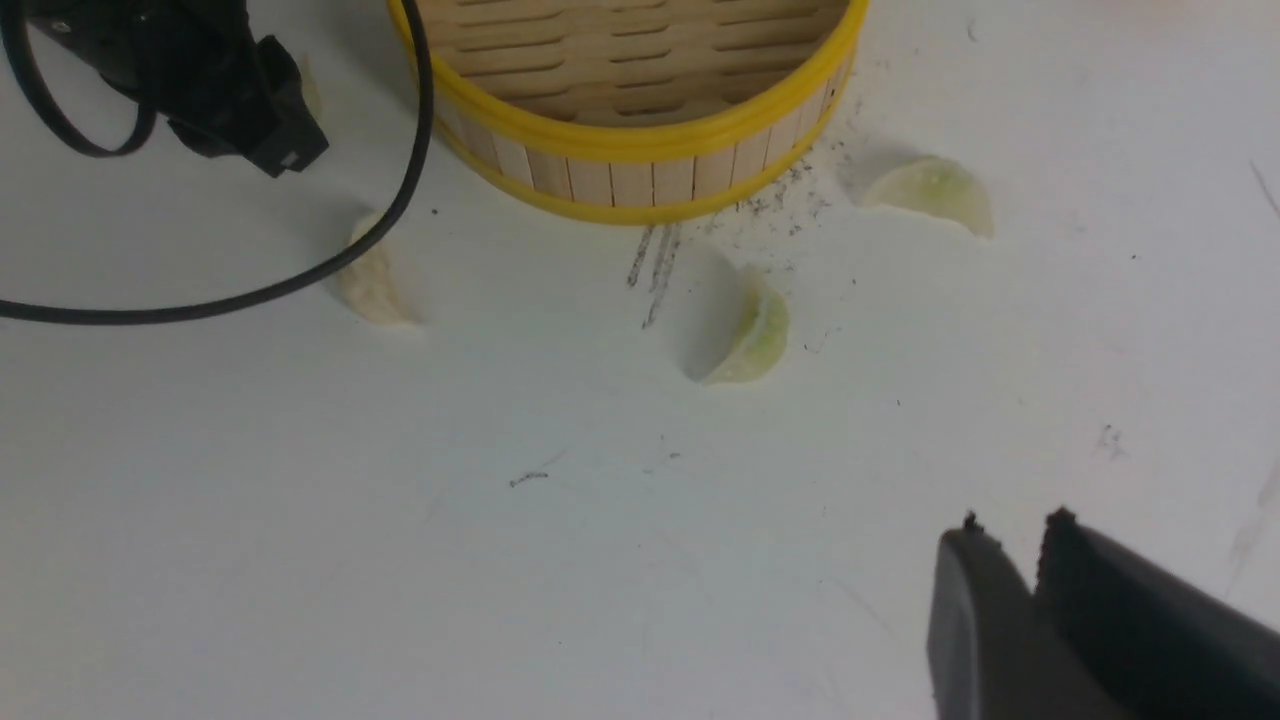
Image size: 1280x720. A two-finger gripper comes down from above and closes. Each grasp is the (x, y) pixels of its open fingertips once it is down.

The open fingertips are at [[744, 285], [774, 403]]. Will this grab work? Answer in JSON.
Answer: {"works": false, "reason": "finger_hits_object"}

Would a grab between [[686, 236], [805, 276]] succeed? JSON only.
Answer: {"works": false, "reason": "slips"}

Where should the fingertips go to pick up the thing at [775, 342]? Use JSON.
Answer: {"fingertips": [[714, 315], [811, 346]]}

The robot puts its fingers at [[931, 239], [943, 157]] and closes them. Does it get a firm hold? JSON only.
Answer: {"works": true}

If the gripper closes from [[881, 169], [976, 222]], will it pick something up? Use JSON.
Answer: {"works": false, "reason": "slips"}

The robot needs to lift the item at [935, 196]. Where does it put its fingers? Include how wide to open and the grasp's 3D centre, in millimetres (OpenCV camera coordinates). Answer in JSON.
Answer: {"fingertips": [[912, 239], [943, 153]], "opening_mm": 51, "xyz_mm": [127, -86, 430]}

